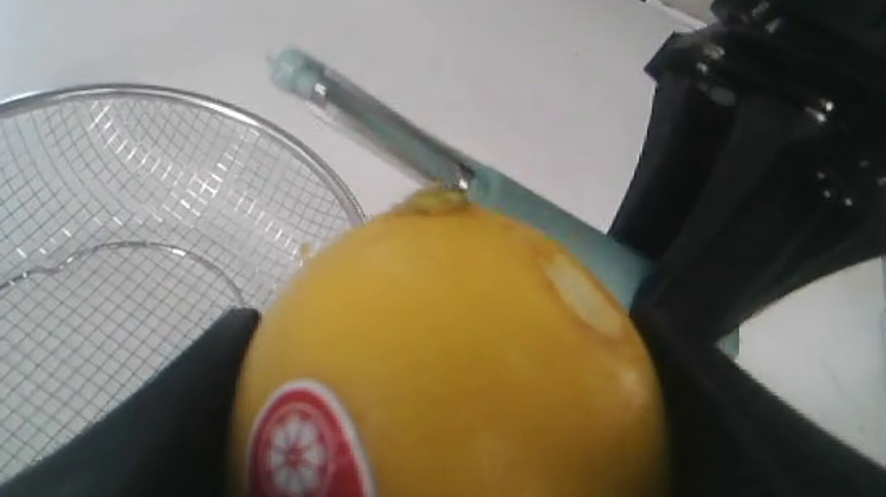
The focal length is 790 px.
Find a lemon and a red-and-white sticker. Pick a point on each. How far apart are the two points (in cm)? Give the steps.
Lemon: pixel (472, 381), depth ~ 8.5 cm
Red-and-white sticker: pixel (310, 488), depth ~ 8.2 cm
Difference across the image ~ 2.0 cm
Depth difference = 8.5 - 8.2 = 0.3 cm
Straight-line distance = sqrt(difference across the image**2 + depth difference**2) = sqrt(2.0**2 + 0.3**2) = 2.0 cm
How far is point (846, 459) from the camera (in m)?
0.077
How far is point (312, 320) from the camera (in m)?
0.092
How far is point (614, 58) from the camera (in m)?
0.613
